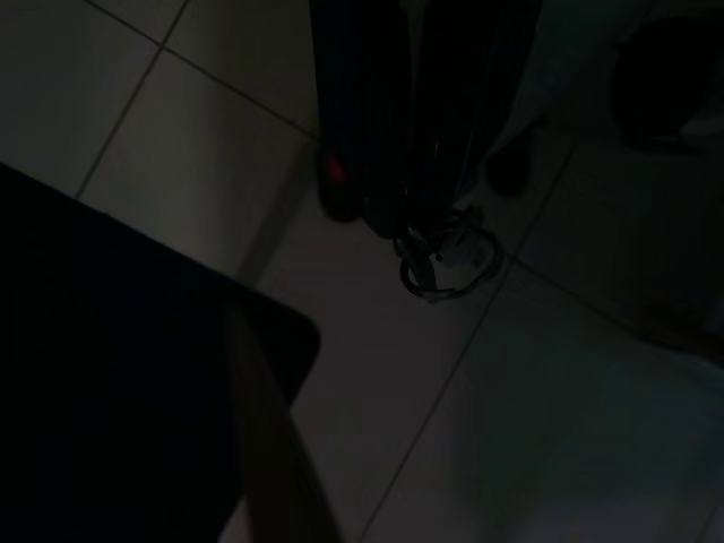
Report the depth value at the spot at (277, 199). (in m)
About 0.651 m from the camera.
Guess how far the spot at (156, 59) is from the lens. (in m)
Its depth is about 0.613 m.
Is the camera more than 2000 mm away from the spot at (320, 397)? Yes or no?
no
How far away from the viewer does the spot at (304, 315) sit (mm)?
Close to 674 mm.
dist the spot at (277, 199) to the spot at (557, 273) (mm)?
Roughly 462 mm.
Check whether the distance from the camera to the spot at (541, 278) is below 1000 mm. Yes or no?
yes
